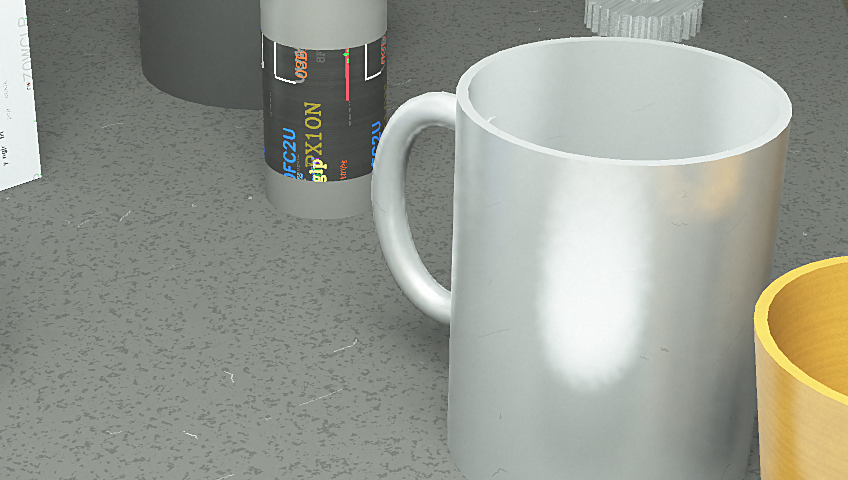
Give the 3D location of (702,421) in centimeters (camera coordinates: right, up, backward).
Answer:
(7.3, -4.7, -45.0)

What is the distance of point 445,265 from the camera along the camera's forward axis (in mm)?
589

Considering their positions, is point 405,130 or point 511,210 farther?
point 405,130

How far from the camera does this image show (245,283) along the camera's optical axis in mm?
575

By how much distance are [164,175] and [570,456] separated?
0.26 meters

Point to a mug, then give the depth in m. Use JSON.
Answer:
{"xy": [598, 256], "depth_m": 0.421}

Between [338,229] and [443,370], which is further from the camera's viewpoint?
[338,229]

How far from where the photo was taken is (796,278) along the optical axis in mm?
411

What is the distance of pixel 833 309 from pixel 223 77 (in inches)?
13.52

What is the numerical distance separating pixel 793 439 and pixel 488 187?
0.331 ft

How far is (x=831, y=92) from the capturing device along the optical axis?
2.406ft

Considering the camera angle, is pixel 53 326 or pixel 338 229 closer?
pixel 53 326

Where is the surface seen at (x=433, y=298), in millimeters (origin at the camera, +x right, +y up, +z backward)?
(3, -17, -509)

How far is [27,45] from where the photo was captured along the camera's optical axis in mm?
620

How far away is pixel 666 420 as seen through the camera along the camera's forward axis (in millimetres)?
444

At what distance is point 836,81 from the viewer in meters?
0.74

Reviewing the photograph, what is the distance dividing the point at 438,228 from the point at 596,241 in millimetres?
198

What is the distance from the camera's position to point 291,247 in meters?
0.60
